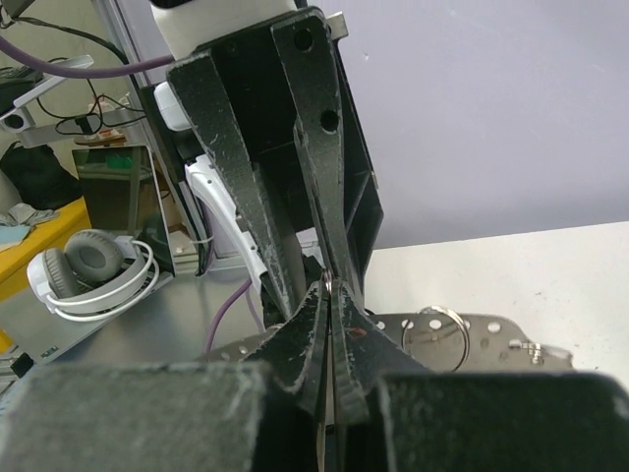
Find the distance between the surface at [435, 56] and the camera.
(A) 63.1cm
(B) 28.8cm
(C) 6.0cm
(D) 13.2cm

A

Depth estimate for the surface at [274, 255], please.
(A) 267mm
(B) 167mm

B

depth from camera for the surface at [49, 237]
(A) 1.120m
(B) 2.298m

B

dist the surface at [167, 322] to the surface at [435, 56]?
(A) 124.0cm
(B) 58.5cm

B

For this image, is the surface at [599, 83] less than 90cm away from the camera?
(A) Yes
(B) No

A

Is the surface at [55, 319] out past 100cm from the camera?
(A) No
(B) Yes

A

